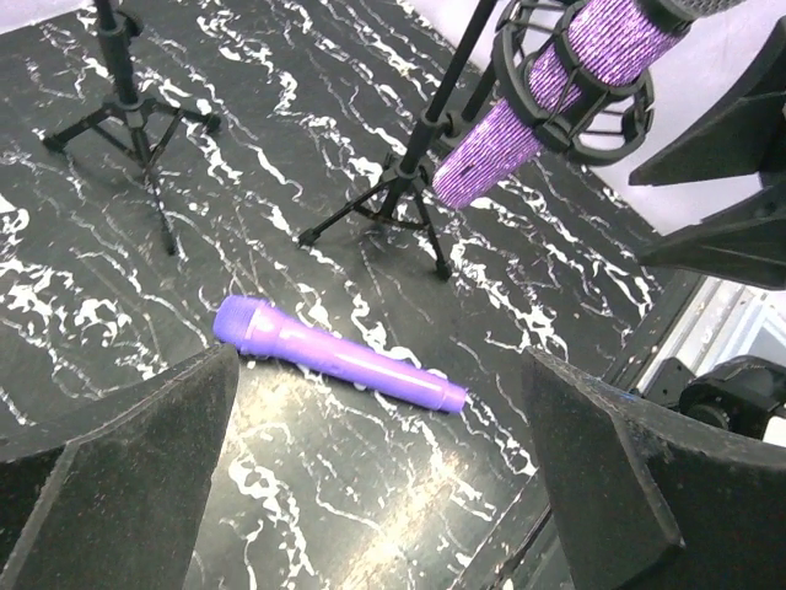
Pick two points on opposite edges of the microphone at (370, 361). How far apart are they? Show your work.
True size ≈ 22.8 cm
Opposite edges: (217, 316), (463, 389)
Size in pixels = √((463 − 217)² + (389 − 316)²) = 257 px
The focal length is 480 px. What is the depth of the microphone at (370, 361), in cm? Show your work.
Distance from the camera = focal length × true size / size in pixels = 480 × 22.8 / 257 = 42.6 cm
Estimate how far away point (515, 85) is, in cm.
22.6
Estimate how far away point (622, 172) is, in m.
0.633
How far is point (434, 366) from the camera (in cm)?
47.7
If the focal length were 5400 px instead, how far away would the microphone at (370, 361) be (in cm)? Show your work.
Distance from the camera = focal length × true size / size in pixels = 5400 × 22.8 / 257 = 479.1 cm
